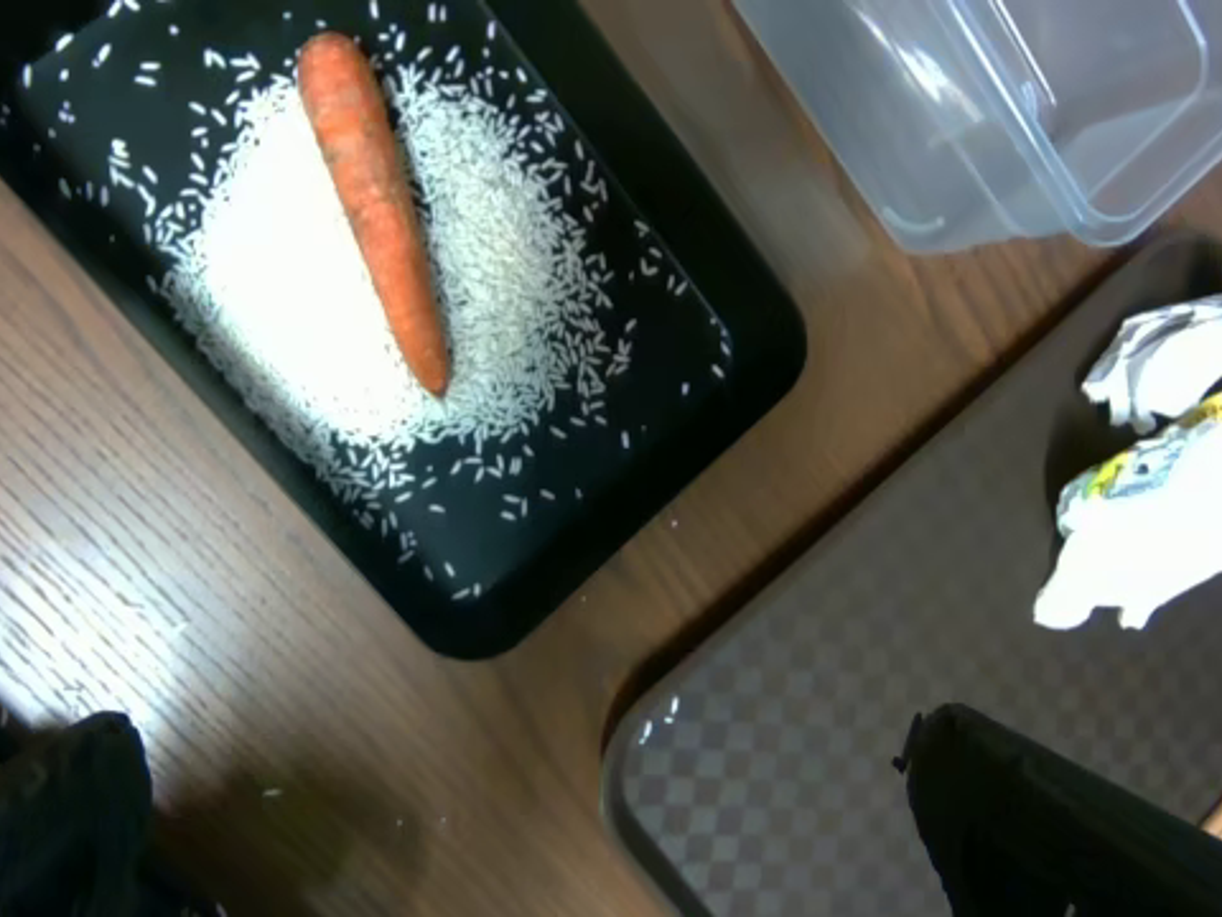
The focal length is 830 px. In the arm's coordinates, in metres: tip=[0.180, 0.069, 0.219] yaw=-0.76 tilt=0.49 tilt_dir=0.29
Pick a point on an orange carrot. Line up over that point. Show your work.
Orange carrot: pixel (344, 103)
Where the gripper would land: (365, 527)
Error right in the image ≈ -0.010 m
Error up in the image ≈ 0.148 m
Image right, in the arm's axes = (cos(yaw), sin(yaw)) = (cos(-0.76), sin(-0.76)) = (0.725, -0.689)
Image up, in the arm's axes = (-sin(yaw), cos(yaw)) = (0.689, 0.725)
Move = error right · image right + error up · image up = -0.010 · (0.725, -0.689) + 0.148 · (0.689, 0.725) = (0.095, 0.114) m
Goal = tip + move = (0.180, 0.069) + (0.095, 0.114) = (0.275, 0.183) m
Distance to move = √(0.095² + 0.114²) = 0.148 m
Already lined up (within 0.02 m)? 0.148 ≥ 0.02, so no
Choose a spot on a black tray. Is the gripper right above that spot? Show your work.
Black tray: pixel (716, 319)
Where the gripper would land: (365, 527)
Error right in the image ≈ 0.143 m
Error up in the image ≈ 0.083 m
Image right, in the arm's axes = (cos(yaw), sin(yaw)) = (cos(-0.76), sin(-0.76)) = (0.725, -0.689)
Image up, in the arm's axes = (-sin(yaw), cos(yaw)) = (0.689, 0.725)
Move = error right · image right + error up · image up = 0.143 · (0.725, -0.689) + 0.083 · (0.689, 0.725) = (0.161, -0.038) m
Goal = tip + move = (0.180, 0.069) + (0.161, -0.038) = (0.341, 0.031) m
Distance to move = √(0.161² + (-0.038)²) = 0.165 m
Lined up (within 0.02 m)? 0.165 ≥ 0.02, so no
